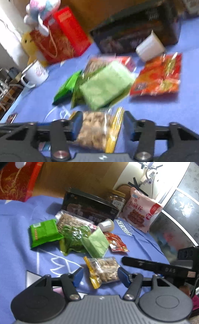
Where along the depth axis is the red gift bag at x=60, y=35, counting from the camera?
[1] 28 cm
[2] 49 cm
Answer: [2]
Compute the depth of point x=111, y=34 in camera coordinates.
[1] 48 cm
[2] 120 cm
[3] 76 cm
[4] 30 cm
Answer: [4]
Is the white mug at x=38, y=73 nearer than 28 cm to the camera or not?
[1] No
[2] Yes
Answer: [1]
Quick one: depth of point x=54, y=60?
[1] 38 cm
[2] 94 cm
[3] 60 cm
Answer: [3]
